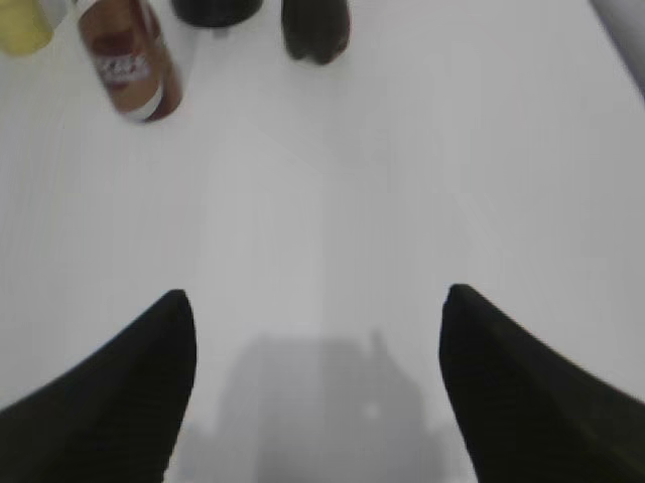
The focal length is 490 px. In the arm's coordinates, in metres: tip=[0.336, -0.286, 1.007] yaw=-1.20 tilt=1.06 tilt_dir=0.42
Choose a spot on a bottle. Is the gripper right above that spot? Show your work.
Bottle: pixel (122, 37)
Going straight down, the gripper lands at: (344, 454)
Offset right in the image ~ -0.123 m
Offset up in the image ~ 0.227 m
Image right, in the arm's axes = (cos(yaw), sin(yaw)) = (cos(-1.20), sin(-1.20)) = (0.362, -0.932)
Image up, in the arm's axes = (-sin(yaw), cos(yaw)) = (0.932, 0.362)
Move = offset right * image right + offset up * image up = -0.123 * (0.362, -0.932) + 0.227 * (0.932, 0.362) = (0.167, 0.197) m
Goal = tip + move = (0.336, -0.286) + (0.167, 0.197) = (0.503, -0.089) m
Length of the move = sqrt(0.167**2 + 0.197**2) = 0.258 m
Lined up (within 0.02 m)? 0.258 >= 0.02, so no
